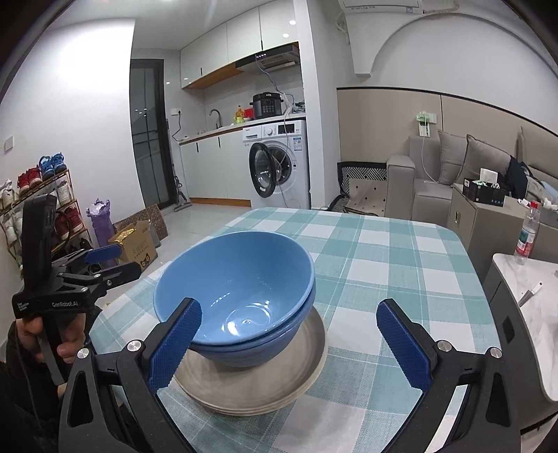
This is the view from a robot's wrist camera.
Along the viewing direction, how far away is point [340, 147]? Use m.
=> 1.987
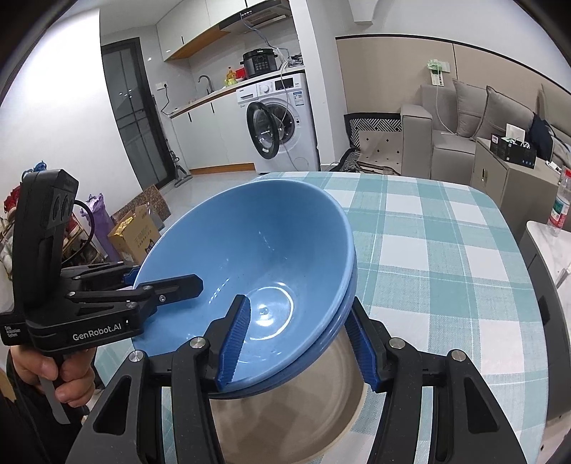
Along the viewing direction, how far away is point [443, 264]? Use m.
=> 0.272
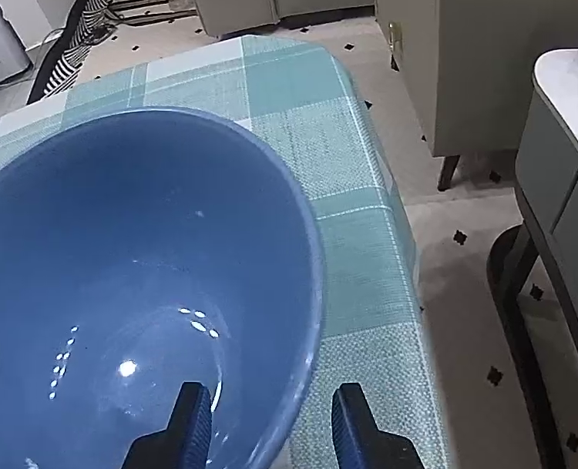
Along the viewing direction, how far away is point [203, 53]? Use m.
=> 0.347
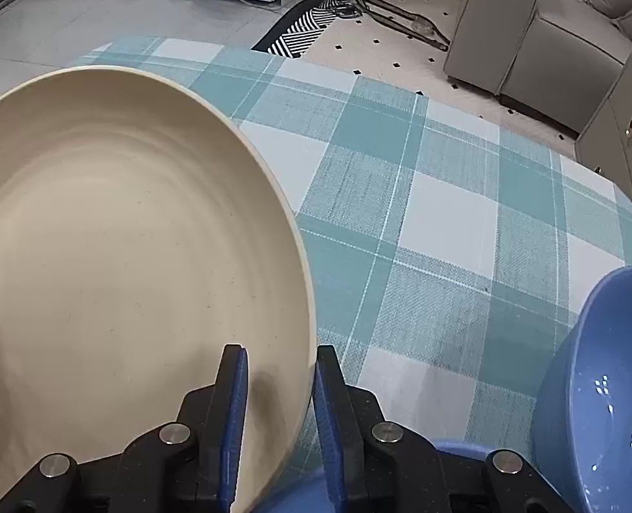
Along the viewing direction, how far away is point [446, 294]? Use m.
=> 0.262
